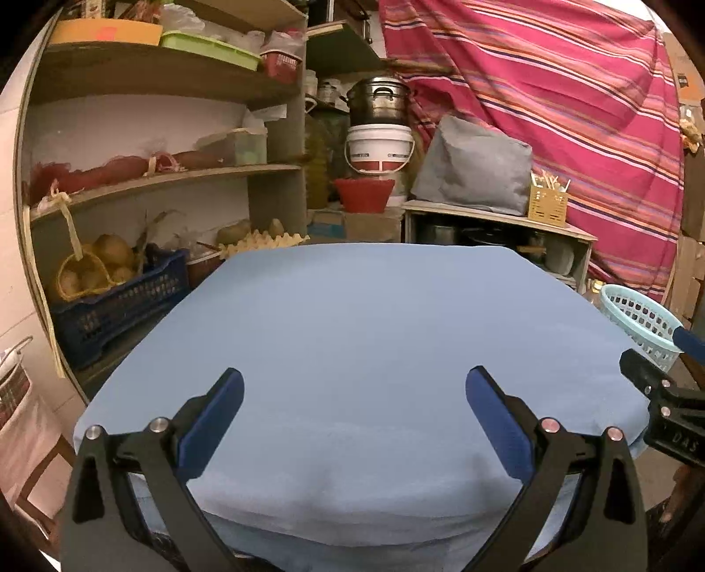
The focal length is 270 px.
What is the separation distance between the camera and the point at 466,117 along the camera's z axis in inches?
39.22

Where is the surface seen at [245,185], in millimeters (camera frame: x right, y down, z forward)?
(-433, -417, 977)

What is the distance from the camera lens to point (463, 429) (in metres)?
0.184

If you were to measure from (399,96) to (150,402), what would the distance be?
126.2cm

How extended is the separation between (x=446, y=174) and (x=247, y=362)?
1.036 metres

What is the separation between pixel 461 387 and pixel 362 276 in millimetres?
287

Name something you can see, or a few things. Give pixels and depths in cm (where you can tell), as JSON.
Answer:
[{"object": "pink striped cloth", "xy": [572, 115]}, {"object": "grey bag", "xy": [475, 170], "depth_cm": 88.0}, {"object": "white bucket", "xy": [379, 150], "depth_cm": 103.5}, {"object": "dark blue crate", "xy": [119, 304], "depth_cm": 37.8}, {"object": "metal pot", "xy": [379, 100], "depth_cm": 93.9}, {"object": "red bowl", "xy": [364, 194], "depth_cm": 92.7}]

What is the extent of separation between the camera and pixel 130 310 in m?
0.403

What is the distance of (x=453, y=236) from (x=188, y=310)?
3.148 ft

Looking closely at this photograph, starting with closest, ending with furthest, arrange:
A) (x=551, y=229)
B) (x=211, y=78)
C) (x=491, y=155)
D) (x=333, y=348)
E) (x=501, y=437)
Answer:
(x=501, y=437) < (x=333, y=348) < (x=211, y=78) < (x=551, y=229) < (x=491, y=155)

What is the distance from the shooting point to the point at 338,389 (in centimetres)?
23.5

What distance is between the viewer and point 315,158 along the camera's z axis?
103.4 centimetres

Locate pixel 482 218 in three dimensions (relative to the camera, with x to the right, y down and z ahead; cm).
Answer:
(44.3, -24.4, 83.2)

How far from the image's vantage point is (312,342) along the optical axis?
303 mm

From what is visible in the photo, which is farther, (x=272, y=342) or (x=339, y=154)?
(x=339, y=154)

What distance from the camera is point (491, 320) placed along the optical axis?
0.334 meters

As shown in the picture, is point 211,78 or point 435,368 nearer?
point 435,368

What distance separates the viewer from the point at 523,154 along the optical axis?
77.4cm
